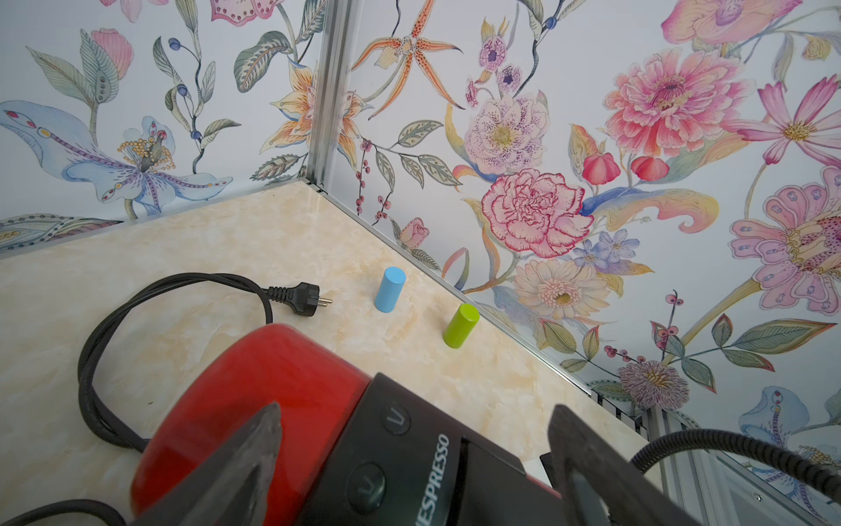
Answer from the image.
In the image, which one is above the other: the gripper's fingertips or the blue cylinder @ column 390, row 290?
the blue cylinder @ column 390, row 290

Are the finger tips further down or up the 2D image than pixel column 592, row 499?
up

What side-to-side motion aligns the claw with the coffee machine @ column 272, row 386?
left 5.3 centimetres

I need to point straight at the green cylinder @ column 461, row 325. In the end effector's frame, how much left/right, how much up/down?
right 5.9 centimetres and down 16.5 centimetres

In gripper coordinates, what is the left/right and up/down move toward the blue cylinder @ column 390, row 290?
left 3.4 centimetres and down 12.6 centimetres

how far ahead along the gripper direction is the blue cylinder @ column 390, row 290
about 26.7 centimetres

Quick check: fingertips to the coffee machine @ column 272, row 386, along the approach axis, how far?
about 1.5 centimetres

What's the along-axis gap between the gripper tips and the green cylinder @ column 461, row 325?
about 24.8 centimetres

